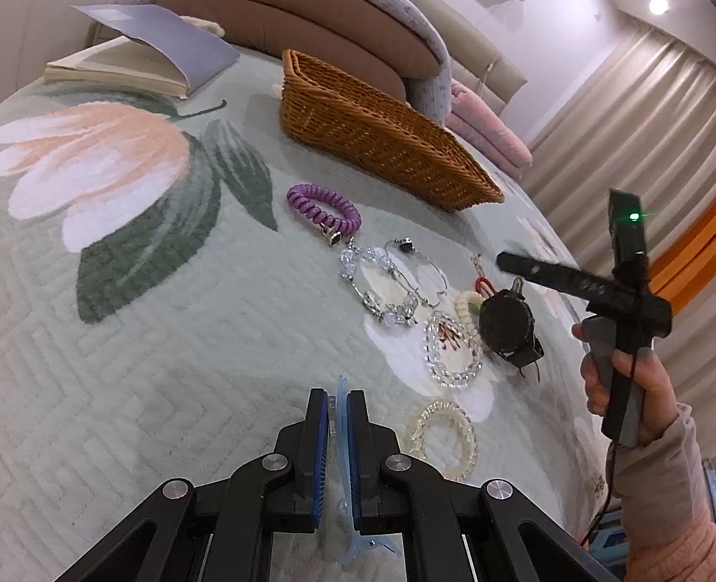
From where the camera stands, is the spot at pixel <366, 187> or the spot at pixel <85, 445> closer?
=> spot at pixel <85, 445>
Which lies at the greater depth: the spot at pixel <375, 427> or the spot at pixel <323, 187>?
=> spot at pixel <323, 187>
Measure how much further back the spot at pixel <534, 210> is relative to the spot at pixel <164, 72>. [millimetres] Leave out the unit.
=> 1059
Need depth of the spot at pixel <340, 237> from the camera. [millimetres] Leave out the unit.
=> 206
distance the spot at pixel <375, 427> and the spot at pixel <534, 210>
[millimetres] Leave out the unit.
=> 1475
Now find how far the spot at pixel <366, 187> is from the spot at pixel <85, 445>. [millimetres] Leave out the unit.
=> 290
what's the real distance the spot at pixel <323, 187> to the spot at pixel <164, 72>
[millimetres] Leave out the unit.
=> 205
